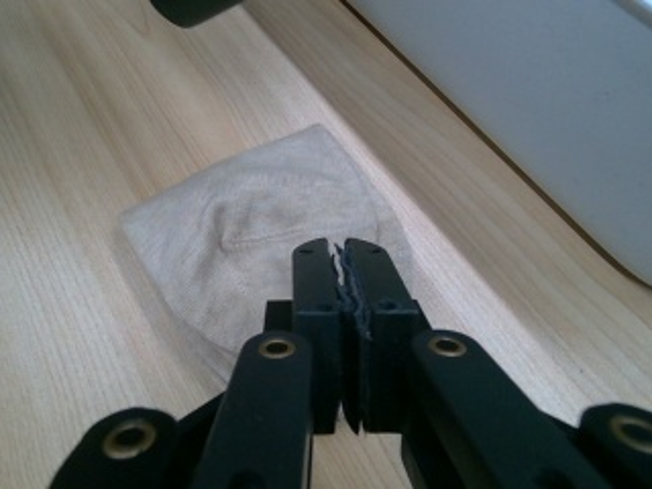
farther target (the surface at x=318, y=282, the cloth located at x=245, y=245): The cloth located at x=245, y=245
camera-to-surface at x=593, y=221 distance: 6.6 inches
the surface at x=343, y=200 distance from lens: 6.6 inches
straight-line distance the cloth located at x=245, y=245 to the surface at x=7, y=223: 3.7 inches
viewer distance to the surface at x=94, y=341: 5.8 inches
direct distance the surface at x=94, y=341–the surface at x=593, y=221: 7.2 inches
